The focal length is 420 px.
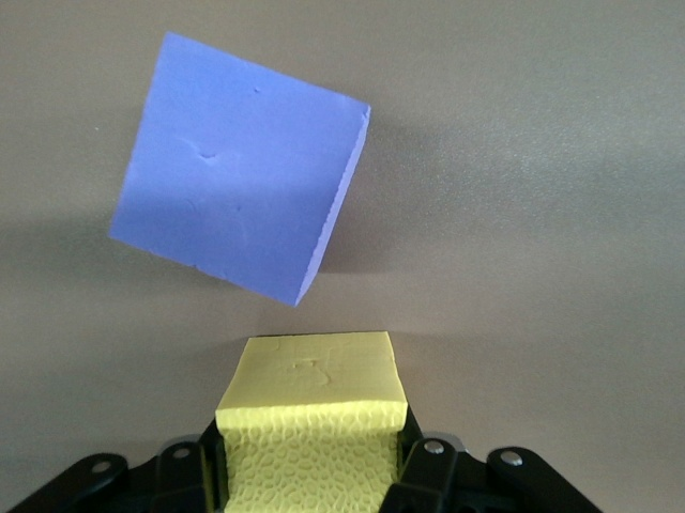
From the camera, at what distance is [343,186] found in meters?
0.131

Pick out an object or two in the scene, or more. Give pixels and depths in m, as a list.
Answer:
- yellow block (309,407): 0.124 m

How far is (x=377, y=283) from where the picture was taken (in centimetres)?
17.9

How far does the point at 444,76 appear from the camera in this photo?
16.7 cm

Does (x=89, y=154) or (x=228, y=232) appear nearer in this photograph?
(x=228, y=232)

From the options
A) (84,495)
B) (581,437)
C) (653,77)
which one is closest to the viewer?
(84,495)

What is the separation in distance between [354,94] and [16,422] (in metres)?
0.215

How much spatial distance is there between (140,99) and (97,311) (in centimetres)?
9.4

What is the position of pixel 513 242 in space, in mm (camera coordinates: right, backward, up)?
(72, -176, 7)

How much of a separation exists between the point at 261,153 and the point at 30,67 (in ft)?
0.432

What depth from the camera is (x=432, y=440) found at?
0.115m

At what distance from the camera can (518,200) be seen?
173mm

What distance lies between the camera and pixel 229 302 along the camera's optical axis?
7.16 inches

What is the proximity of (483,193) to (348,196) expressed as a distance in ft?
0.185

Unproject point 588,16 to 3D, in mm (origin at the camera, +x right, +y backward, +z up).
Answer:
(96, -163, 96)

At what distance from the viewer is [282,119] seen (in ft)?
0.368

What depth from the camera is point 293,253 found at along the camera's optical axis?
0.117m

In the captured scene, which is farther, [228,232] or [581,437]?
[581,437]
